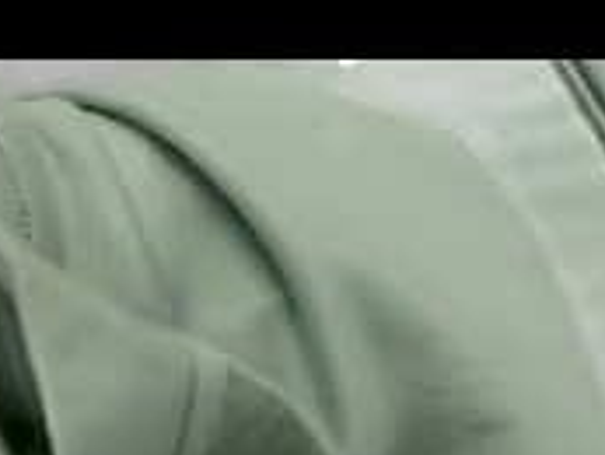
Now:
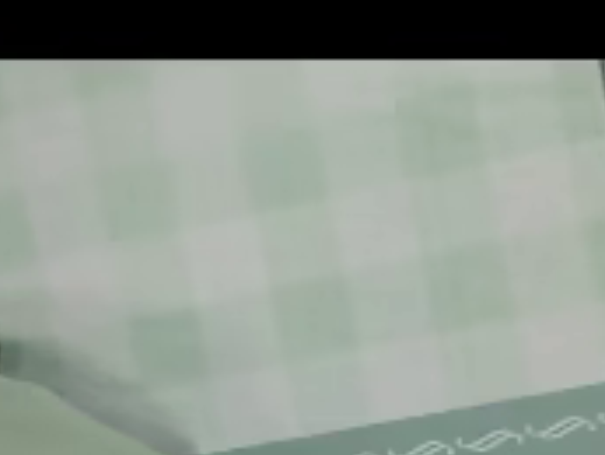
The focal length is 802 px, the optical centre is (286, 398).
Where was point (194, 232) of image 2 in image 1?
out of view
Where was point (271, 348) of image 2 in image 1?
out of view
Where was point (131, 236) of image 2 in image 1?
out of view
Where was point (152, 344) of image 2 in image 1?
out of view
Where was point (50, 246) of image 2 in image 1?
out of view
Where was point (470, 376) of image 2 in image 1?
out of view
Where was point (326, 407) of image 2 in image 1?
out of view
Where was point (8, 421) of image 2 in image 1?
out of view
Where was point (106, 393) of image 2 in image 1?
out of view
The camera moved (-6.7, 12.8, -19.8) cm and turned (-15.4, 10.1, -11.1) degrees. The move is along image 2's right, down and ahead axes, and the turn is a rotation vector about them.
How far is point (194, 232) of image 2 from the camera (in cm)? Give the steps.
In image 1: out of view, so can't triangulate
Depth ~ 43.0 cm
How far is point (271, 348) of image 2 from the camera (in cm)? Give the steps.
In image 1: out of view, so can't triangulate
Depth ~ 42.7 cm
